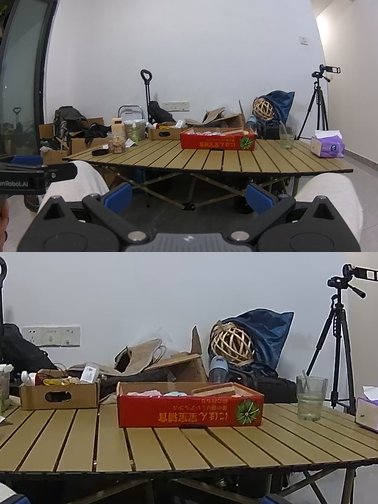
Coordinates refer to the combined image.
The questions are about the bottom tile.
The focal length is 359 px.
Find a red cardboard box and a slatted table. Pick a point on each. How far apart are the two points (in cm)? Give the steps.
Red cardboard box: at (190, 412), depth: about 77.4 cm
Slatted table: at (150, 445), depth: about 65.8 cm
Gap across the image: about 10.7 cm
Depth gap = 77.4 - 65.8 = 11.6 cm
Distance = sqrt(gap across the image^2 + depth gap^2) = sqrt(10.7^2 + 11.6^2) = 15.8 cm
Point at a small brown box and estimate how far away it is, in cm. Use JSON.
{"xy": [59, 395], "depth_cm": 96.4}
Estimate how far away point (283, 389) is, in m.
1.287
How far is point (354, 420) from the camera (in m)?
0.846
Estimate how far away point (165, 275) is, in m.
1.539
